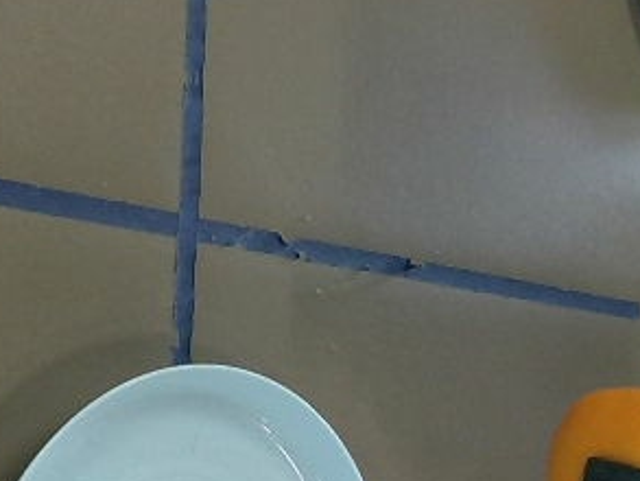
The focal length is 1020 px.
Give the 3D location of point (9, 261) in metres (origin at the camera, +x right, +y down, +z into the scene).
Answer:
(-0.110, 0.007, 0.351)

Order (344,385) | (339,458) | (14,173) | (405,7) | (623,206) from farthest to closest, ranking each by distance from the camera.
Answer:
1. (623,206)
2. (405,7)
3. (344,385)
4. (339,458)
5. (14,173)

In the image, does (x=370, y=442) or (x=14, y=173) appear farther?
(x=370, y=442)

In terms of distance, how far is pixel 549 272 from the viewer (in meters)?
0.570

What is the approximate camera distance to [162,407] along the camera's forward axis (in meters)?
0.377

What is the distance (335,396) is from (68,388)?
134 millimetres

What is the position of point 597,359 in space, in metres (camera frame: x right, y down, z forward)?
(0.152, 0.066, 0.591)

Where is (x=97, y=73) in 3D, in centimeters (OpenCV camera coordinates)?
(-8.5, -6.5, 38.5)

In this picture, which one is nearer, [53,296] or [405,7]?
[53,296]

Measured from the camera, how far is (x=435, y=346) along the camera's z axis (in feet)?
1.640

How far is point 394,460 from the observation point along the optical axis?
18.62 inches

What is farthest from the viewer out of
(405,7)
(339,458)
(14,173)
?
(405,7)

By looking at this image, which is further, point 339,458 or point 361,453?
point 361,453

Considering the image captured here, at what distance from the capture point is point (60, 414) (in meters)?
0.358

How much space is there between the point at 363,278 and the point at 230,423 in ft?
0.344

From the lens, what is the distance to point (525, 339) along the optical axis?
54.8cm

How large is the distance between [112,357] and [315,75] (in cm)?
16.7

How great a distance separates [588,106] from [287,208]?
24.5cm

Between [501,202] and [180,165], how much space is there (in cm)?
20.5

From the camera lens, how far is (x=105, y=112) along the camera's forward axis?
38.6cm

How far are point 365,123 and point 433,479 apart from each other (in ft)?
0.559

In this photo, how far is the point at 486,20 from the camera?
0.556 metres

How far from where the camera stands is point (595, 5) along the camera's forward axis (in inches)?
24.82
